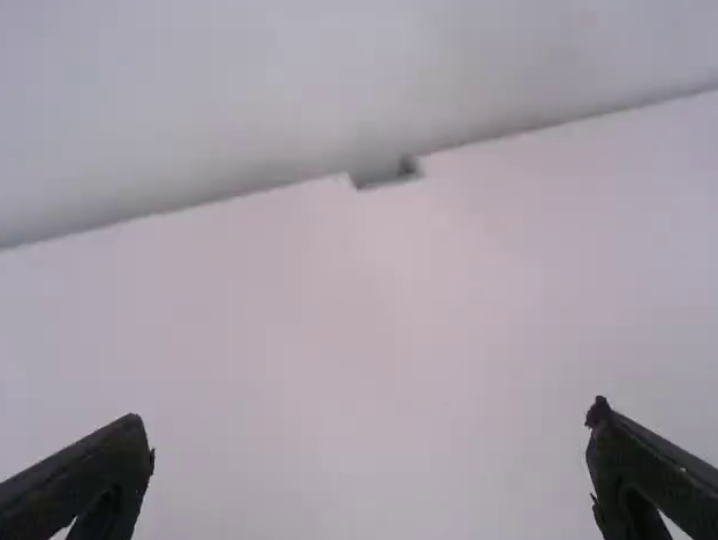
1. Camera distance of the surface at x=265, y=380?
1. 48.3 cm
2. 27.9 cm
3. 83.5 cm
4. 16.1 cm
2
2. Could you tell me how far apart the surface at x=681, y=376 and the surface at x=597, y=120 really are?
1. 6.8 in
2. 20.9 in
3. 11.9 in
3
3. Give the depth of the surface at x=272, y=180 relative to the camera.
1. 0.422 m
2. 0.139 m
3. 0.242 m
1
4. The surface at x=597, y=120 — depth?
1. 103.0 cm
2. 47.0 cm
2
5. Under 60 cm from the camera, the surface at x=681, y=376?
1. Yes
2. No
1
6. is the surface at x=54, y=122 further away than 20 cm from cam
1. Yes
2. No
1
